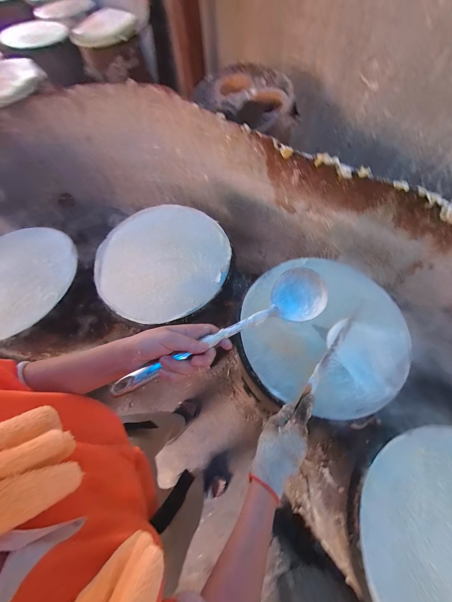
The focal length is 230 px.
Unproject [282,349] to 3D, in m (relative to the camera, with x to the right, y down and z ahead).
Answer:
(0.123, 0.107, 0.495)

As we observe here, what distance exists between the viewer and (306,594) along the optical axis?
0.625 meters

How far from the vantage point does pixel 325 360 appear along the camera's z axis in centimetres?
46.6

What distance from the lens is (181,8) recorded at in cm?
106.7

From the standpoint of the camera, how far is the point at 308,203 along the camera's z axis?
2.292 feet

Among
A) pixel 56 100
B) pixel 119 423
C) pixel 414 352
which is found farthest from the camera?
pixel 56 100

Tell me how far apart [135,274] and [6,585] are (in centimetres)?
54.6

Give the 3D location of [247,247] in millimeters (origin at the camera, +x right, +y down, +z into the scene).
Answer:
(110, -276, 1167)

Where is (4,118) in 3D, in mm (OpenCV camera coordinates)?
(-755, -623, 776)

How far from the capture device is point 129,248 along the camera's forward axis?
0.655m

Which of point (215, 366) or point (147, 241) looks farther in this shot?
point (215, 366)

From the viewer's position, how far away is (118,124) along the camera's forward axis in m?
0.881

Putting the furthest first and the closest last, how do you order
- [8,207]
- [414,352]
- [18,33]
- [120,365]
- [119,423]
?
[18,33] → [8,207] → [414,352] → [119,423] → [120,365]

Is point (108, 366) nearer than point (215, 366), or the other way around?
point (108, 366)

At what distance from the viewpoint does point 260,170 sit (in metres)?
0.694

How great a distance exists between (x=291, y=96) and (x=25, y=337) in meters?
1.003

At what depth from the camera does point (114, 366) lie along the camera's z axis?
305 mm

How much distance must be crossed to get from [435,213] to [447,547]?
0.615 meters

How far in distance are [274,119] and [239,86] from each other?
292 millimetres

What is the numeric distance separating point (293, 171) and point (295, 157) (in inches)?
1.65

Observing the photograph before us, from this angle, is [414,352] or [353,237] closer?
[414,352]

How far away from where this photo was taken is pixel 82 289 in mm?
622

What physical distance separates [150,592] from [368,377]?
1.539 feet
